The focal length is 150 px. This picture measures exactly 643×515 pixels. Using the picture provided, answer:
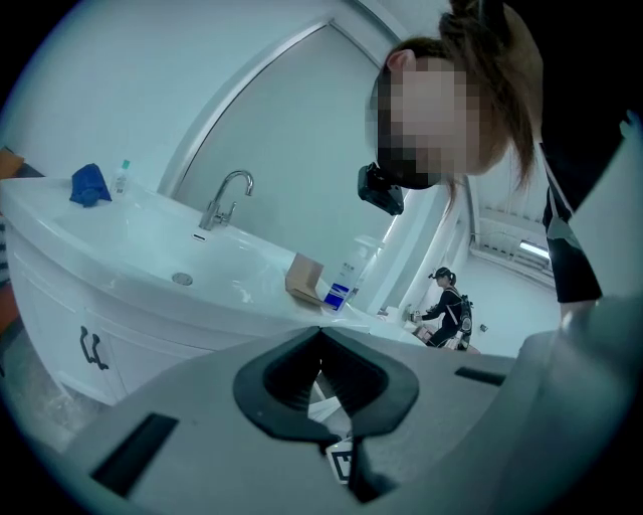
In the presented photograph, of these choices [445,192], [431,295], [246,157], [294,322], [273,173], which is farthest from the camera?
[431,295]

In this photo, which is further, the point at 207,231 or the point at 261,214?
the point at 261,214

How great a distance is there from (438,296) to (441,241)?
120.1 cm

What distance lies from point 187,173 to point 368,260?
35.27 inches

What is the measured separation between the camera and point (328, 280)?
1.235m

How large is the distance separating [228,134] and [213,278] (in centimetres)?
70.7

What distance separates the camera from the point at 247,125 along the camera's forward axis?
0.601 meters

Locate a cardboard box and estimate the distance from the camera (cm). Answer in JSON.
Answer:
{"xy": [304, 278], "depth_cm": 55.0}

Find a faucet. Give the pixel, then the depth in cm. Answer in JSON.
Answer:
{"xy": [211, 214], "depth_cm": 48.8}

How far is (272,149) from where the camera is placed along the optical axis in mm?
711

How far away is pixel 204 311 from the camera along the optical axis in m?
0.185

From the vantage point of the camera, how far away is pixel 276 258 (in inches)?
26.76

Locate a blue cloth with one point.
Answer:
(90, 186)

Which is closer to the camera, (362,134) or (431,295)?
(362,134)

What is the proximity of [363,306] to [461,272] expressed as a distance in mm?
3664

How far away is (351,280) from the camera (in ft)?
1.368

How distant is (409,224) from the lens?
1.336 m

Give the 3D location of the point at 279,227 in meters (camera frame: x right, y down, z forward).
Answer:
(-0.242, -0.168, 0.887)

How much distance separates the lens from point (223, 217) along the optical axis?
53.3cm

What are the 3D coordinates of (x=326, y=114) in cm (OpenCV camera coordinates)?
(3.8, -90.3, 76.1)
